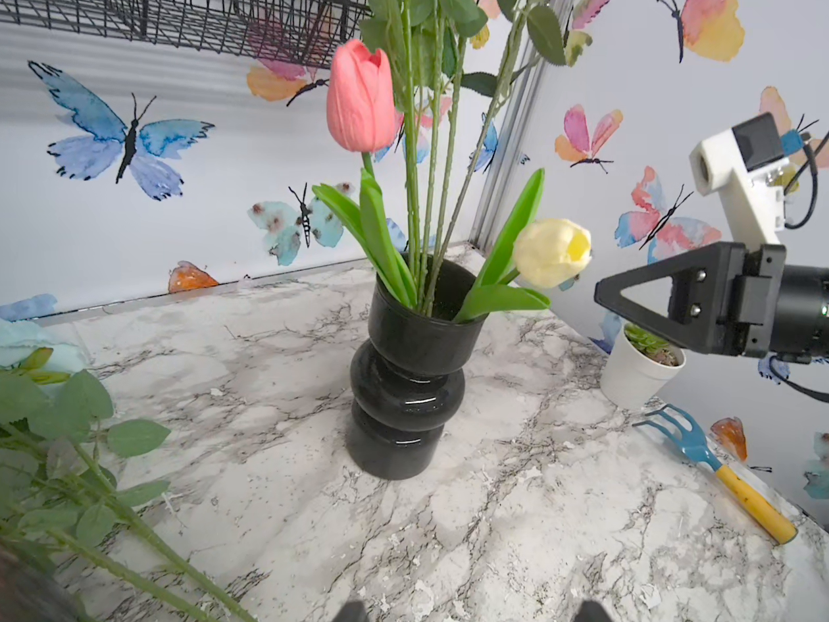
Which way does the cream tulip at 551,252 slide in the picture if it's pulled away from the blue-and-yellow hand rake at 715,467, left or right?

left

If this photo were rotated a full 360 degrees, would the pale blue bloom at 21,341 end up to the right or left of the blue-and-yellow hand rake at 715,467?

left

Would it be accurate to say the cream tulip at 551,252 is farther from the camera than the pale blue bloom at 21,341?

no

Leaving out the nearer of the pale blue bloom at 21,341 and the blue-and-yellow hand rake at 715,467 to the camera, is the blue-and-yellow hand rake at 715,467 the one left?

yes

